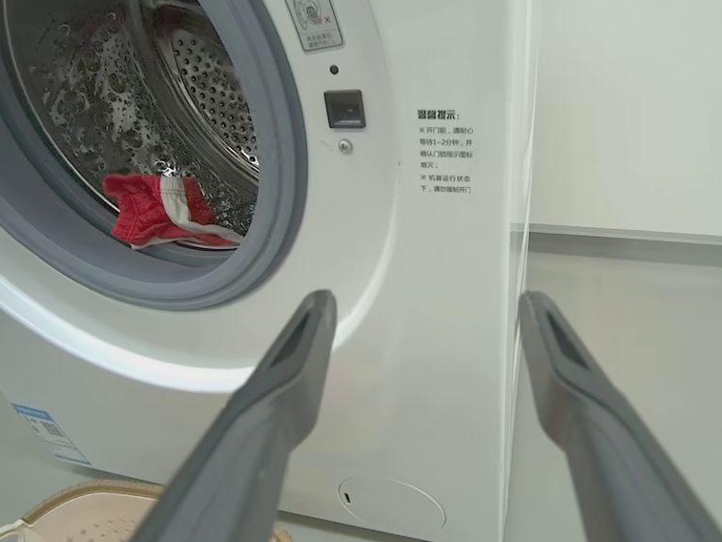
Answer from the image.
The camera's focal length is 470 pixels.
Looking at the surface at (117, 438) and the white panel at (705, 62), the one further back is the white panel at (705, 62).
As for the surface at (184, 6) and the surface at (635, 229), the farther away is the surface at (635, 229).
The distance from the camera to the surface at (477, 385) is 12.5 inches.
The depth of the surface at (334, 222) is 11.8 inches.
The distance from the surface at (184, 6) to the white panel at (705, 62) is 28.5 inches.
